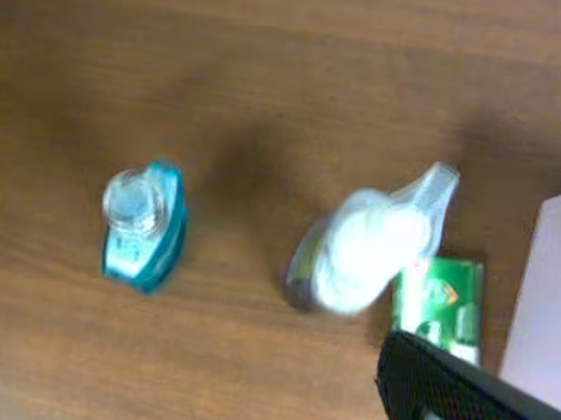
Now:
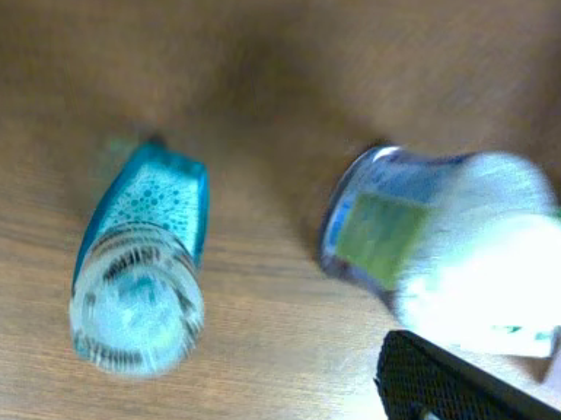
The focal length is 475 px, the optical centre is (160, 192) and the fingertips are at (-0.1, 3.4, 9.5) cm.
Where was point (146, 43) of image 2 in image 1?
[167, 146]
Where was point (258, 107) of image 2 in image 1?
[240, 187]
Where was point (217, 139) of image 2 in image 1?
[213, 207]
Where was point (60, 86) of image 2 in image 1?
[110, 169]
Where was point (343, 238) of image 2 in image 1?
[296, 267]
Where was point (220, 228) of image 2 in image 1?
[212, 269]
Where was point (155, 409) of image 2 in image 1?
[158, 412]
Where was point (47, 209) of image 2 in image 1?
[90, 246]
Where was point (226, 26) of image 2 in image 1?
[219, 138]
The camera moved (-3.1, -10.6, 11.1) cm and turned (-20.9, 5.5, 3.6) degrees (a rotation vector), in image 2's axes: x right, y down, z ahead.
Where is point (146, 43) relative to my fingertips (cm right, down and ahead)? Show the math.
Same point in image 1: (167, 146)
Lens distortion: small
Without the rotation = (167, 146) rotated by (20.9, -5.5, -3.6) degrees = (110, -44)
Parallax in y = -44 - 43 = -87 px
Pixels from centre = -44 - 192 = -236 px
Depth = (focal length × move down - pixels from centre × move ahead) / parallax = (475 × (-10.6) - (-236) × 11.1) / (-87) = (-5035 - (-2619.6)) / (-87) = -2415.4 / (-87) = 27.8 cm
Right of the camera = (x - centre x) × depth / focal length = (146 - 160) × 27.8 / 475 = -0.8 cm
Down from the camera = (y - centre y) × depth / focal length = (43 - 192) × 27.8 / 475 = -8.7 cm
Offset = (right, down, depth) - fingertips = (-0.8, -8.7, 27.8) - (-0.1, 3.4, 9.5) = (-0.7, -12.1, 18.3) cm
Between the fingers? no
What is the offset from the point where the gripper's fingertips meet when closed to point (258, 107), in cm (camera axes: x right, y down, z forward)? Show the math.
Same point in image 1: (240, 187)
Lens distortion: small
Without the rotation = (240, 187) rotated by (20.9, -5.5, -3.6) degrees = (191, 2)
Parallax in y = 2 - 107 = -105 px
Pixels from centre = 2 - 192 = -190 px
Depth = (focal length × move down - pixels from centre × move ahead) / parallax = (475 × (-10.6) - (-190) × 11.1) / (-105) = (-5035 - (-2109)) / (-105) = -2926 / (-105) = 27.9 cm
Right of the camera = (x - centre x) × depth / focal length = (258 - 160) × 27.9 / 475 = 5.8 cm
Down from the camera = (y - centre y) × depth / focal length = (107 - 192) × 27.9 / 475 = -5.0 cm
Offset = (right, down, depth) - fingertips = (5.8, -5.0, 27.9) - (-0.1, 3.4, 9.5) = (5.9, -8.4, 18.4) cm
Between the fingers? no
